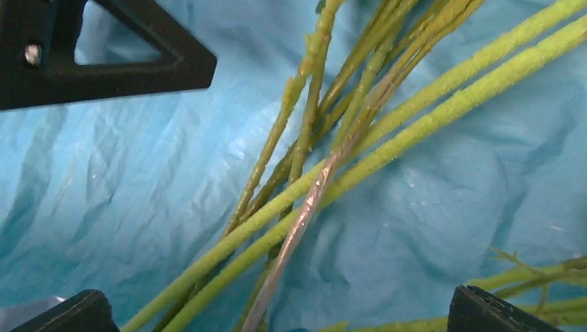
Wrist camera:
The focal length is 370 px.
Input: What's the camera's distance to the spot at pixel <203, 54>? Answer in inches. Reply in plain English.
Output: Approximately 6.0 inches.
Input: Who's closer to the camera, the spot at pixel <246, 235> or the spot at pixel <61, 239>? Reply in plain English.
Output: Looks like the spot at pixel <246, 235>.
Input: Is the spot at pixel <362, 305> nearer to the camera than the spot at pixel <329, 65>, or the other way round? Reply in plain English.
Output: Pretty sure it's the spot at pixel <362, 305>.
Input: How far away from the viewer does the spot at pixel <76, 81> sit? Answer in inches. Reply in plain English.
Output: Approximately 5.0 inches.
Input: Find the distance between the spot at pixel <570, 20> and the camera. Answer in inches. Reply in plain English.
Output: 5.6 inches from the camera.
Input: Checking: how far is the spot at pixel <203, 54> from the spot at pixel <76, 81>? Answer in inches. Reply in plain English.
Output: Close to 2.0 inches.
